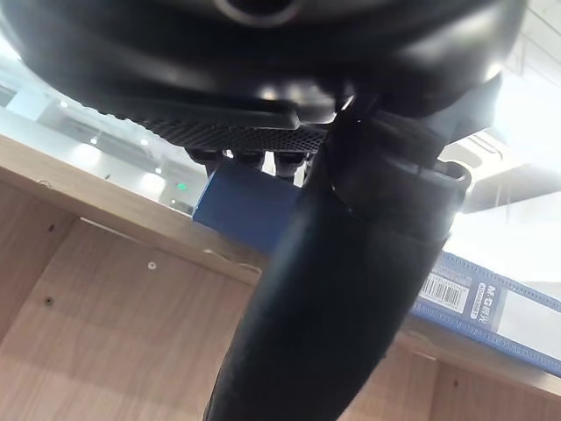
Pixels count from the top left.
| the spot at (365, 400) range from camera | 40.5 centimetres |
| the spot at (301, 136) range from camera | 7.5 centimetres |
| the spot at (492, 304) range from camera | 15.6 centimetres |
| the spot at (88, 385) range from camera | 31.3 centimetres |
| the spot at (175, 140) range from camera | 7.4 centimetres |
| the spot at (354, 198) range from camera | 5.3 centimetres |
